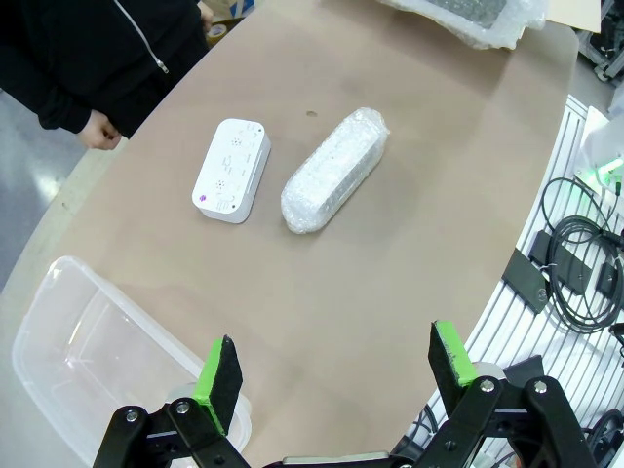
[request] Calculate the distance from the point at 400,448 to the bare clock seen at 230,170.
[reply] about 50.5cm
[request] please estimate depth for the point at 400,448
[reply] about 49.7cm
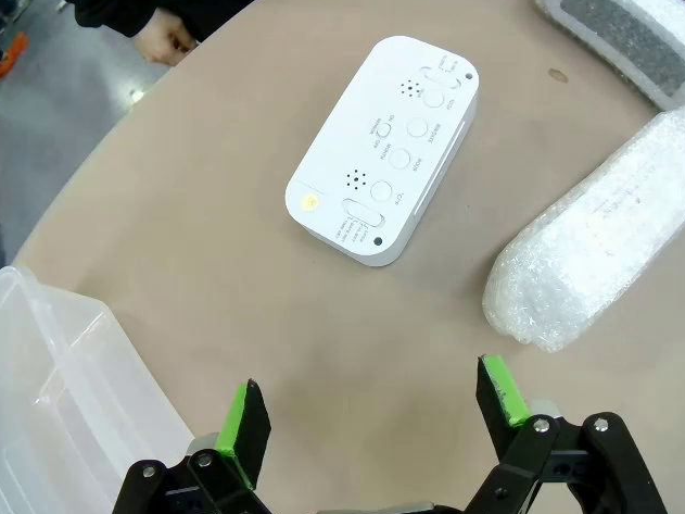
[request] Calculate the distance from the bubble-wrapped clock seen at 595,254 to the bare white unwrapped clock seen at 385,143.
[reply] about 12.3cm
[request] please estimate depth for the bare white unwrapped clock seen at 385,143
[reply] about 21.0cm
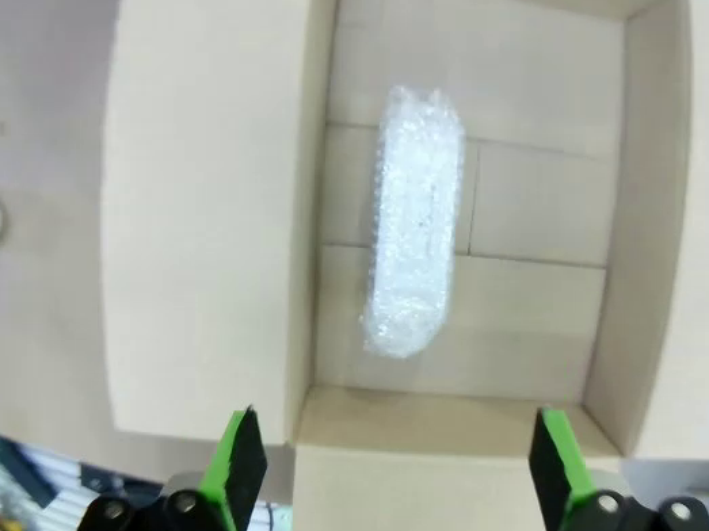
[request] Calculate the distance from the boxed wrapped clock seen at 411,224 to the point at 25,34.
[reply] about 43.4cm
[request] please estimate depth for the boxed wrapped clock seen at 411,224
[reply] about 31.0cm
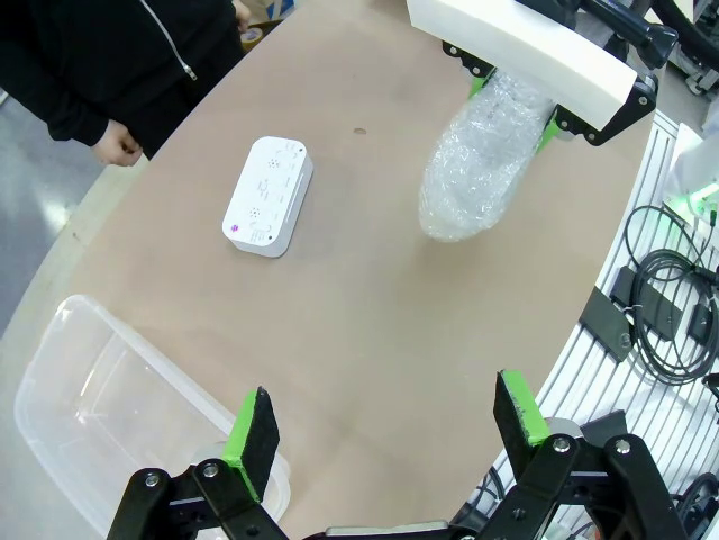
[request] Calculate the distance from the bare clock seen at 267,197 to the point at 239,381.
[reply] about 21.3cm
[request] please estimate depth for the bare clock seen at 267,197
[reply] about 44.6cm
